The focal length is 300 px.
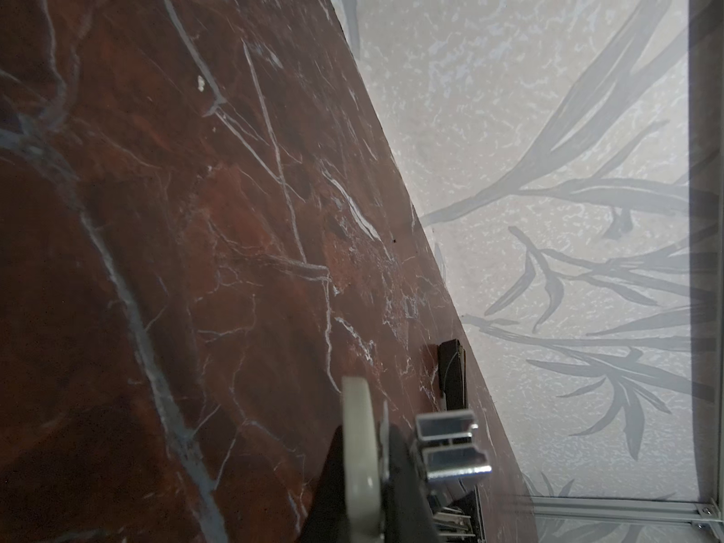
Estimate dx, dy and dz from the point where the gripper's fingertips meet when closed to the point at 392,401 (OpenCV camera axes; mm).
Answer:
(24, 52, 164)

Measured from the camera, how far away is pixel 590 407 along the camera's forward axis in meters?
0.622

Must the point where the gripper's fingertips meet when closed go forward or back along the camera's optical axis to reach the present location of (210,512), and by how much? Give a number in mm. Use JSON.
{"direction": "forward", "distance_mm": 22}

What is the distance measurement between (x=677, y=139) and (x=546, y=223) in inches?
6.68

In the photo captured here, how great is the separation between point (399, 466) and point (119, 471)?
3.46 inches

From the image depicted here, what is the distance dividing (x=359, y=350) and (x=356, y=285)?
50mm

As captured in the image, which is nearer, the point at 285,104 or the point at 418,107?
the point at 285,104

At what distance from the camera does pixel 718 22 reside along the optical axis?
0.313 meters

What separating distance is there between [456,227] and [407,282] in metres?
0.198

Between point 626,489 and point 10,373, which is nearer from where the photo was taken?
point 10,373

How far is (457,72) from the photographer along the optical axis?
0.402m

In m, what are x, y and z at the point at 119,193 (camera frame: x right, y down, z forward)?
(-0.090, -0.027, 0.116)

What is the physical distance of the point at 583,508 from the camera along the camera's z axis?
29.52 inches

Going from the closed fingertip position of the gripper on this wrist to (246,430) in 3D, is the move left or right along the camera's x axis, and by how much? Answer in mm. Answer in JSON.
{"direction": "left", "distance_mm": 53}

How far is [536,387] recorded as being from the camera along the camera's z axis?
2.072ft

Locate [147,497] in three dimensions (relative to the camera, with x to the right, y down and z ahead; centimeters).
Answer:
(-6.9, 6.8, 10.1)

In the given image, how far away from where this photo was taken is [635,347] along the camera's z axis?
527mm

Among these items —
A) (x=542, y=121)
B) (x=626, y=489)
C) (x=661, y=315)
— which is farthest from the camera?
(x=626, y=489)

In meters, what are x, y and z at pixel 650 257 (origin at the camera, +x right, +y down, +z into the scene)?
(0.440, -0.020, 0.448)

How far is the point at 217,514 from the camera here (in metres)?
0.118

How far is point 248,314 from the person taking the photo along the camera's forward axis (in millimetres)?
153

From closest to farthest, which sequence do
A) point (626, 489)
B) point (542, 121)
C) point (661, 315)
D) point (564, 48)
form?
point (564, 48) → point (542, 121) → point (661, 315) → point (626, 489)

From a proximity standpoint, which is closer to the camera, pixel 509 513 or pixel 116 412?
pixel 116 412

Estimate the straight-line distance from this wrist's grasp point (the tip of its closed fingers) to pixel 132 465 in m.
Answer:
0.076

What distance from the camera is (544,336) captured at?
1.858 ft

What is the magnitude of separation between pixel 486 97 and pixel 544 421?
2.121 feet

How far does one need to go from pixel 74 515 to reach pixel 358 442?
8.4 cm
